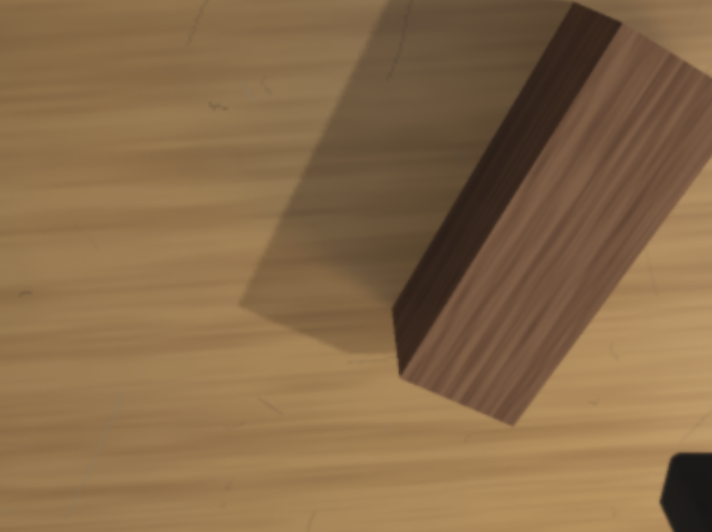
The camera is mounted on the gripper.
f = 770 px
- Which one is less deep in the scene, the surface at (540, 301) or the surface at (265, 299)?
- The surface at (540, 301)
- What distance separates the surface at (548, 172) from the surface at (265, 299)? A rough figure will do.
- Approximately 4 inches
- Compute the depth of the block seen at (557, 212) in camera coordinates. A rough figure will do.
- Approximately 7 inches
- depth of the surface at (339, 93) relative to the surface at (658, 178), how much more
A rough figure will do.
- Approximately 1 inch
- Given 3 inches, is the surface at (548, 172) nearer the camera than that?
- Nope
